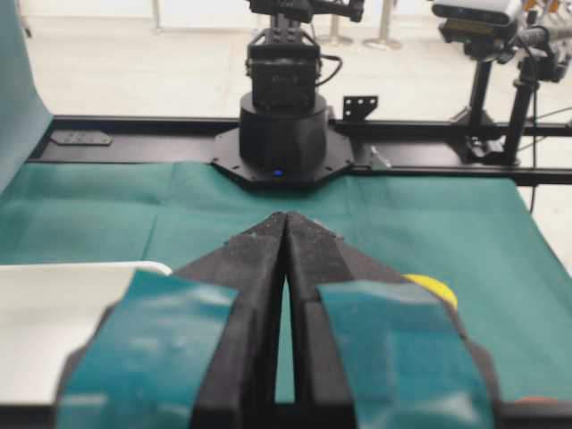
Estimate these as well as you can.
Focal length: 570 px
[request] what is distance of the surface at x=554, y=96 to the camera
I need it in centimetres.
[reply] Estimated at 306.9 cm.
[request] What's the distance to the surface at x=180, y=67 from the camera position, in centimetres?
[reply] It's roughly 357.2 cm from the lens.
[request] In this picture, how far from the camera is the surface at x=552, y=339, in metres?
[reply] The camera is 0.087 m from the surface at x=552, y=339.
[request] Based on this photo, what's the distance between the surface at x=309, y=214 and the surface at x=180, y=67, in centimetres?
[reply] The distance is about 305.6 cm.
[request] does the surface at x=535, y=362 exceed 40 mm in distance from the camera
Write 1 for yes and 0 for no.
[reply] 1
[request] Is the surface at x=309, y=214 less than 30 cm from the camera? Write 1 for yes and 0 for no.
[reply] 0
